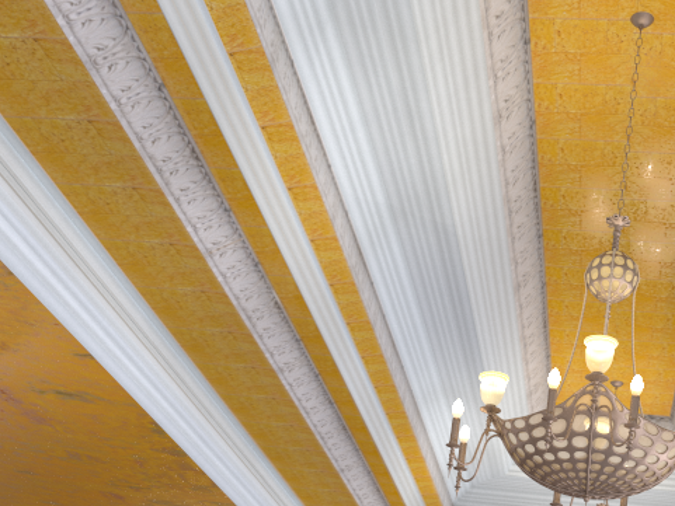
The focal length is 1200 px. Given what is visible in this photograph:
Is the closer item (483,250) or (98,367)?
(98,367)

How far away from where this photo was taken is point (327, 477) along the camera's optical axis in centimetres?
796

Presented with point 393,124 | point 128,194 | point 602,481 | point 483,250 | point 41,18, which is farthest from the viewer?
point 483,250

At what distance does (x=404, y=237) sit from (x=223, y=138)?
69.6 inches

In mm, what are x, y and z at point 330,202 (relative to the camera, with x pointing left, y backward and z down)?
(29, -5437, -204)

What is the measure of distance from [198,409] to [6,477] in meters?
1.82

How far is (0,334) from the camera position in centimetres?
492

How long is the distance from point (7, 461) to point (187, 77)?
3285 millimetres

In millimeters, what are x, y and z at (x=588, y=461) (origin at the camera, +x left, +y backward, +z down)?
(-888, -4177, 728)

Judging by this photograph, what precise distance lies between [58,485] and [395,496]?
8.33 feet

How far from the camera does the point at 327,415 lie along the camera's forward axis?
7.04m

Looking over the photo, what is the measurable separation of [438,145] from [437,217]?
0.63 metres

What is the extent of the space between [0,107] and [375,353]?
2833 mm

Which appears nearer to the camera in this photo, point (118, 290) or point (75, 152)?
point (75, 152)

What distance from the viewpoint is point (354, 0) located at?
4.68 metres

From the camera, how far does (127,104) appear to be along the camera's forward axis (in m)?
4.38

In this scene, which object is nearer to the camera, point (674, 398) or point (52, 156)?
point (52, 156)

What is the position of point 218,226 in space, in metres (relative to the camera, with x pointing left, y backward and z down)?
(0.49, -5.14, -0.10)

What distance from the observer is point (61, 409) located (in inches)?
225

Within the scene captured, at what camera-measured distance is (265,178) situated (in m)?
5.05

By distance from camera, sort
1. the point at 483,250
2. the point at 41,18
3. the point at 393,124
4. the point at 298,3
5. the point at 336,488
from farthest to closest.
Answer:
the point at 336,488, the point at 483,250, the point at 393,124, the point at 298,3, the point at 41,18

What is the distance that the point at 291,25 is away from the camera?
465cm

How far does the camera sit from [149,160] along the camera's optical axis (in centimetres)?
466
